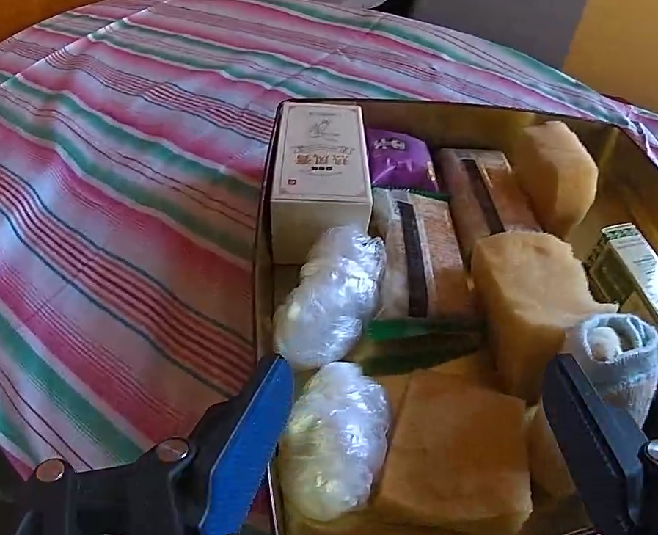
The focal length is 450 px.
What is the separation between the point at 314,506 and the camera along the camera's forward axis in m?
0.15

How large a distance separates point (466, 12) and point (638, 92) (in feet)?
1.43

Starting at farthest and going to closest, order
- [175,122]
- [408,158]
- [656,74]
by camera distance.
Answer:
1. [656,74]
2. [175,122]
3. [408,158]

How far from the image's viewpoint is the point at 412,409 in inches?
6.95

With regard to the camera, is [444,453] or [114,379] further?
[114,379]

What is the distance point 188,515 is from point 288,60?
17.66 inches

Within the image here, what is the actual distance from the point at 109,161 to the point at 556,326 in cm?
32.6

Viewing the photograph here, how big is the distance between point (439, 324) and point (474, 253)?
0.04 meters

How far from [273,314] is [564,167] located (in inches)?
7.51

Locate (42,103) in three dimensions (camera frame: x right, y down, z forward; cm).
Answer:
(-30.6, -15.7, 37.6)

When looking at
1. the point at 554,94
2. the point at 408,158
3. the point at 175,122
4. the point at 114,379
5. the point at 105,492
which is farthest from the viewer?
the point at 554,94

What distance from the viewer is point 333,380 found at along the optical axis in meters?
0.18

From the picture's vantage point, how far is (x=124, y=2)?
57.6cm

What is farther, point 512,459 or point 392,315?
point 392,315

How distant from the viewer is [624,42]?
724mm

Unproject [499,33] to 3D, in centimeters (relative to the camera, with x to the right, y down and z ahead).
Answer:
(36.3, -52.6, 85.9)

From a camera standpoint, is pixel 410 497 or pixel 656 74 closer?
pixel 410 497

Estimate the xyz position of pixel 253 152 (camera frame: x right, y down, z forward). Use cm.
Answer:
(-5.9, -8.6, 33.3)

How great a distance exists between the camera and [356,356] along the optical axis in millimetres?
213

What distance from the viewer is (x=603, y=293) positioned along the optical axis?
0.24 metres

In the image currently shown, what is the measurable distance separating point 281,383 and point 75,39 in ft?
1.96

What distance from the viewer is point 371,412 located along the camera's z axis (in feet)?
0.57

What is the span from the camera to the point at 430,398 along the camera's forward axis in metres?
0.18
